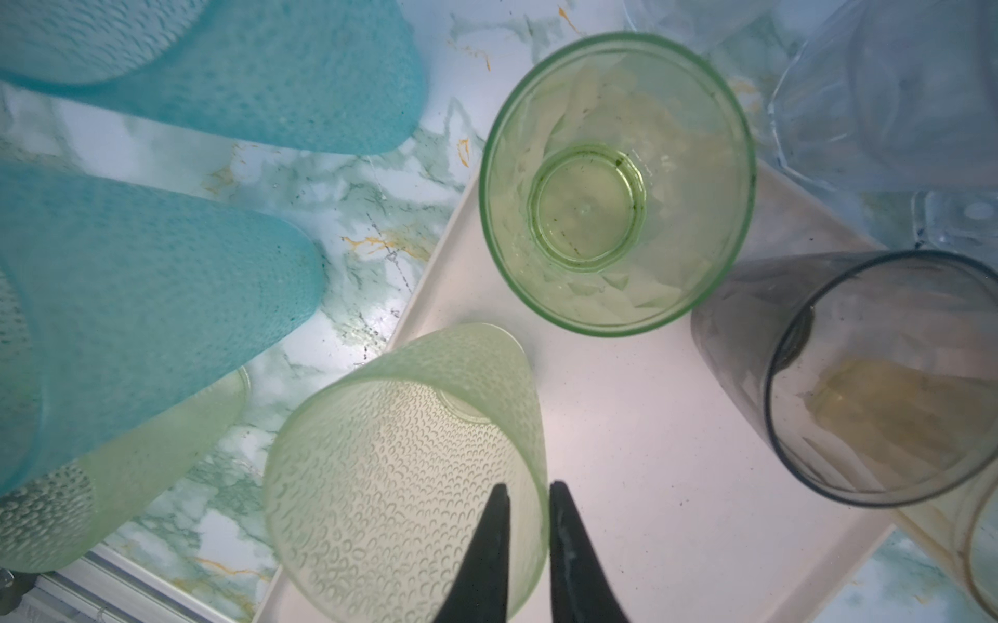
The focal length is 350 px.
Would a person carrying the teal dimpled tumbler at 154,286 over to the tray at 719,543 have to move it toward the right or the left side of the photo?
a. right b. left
a
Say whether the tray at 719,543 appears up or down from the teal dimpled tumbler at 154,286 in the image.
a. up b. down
b
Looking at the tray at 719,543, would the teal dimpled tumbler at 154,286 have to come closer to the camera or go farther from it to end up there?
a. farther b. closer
a
